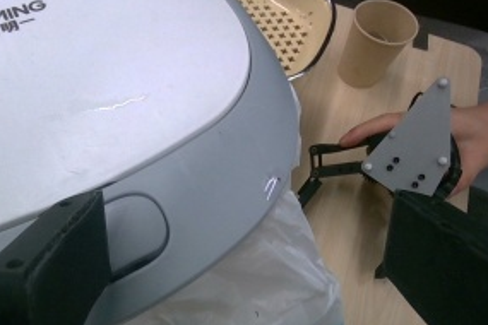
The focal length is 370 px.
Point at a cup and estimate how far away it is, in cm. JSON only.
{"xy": [382, 29], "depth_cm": 45.0}
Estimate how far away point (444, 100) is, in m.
0.256
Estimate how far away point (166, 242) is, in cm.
11.0
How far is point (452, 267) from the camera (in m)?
0.074
